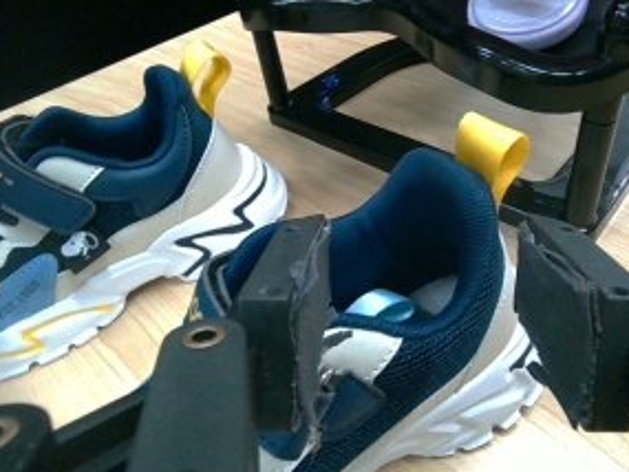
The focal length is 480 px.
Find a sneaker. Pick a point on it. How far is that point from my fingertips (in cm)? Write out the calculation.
Where the fingertips would meet: at (420, 261), depth ≈ 11.2 cm
Sneaker: at (129, 195), depth ≈ 22.6 cm
Forward = object depth - fingertip depth = 22.6 - 11.2 = 11.4 cm
Right of the fingertips ≈ -12.9 cm
Down from the fingertips ≈ -2.3 cm
Straight-line distance = √(forward² + right² + down²) = √(11.4² + (-12.9)² + (-2.3)²) = 17.4 cm
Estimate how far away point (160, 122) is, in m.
0.25
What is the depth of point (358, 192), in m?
0.32
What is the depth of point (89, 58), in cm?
56.6
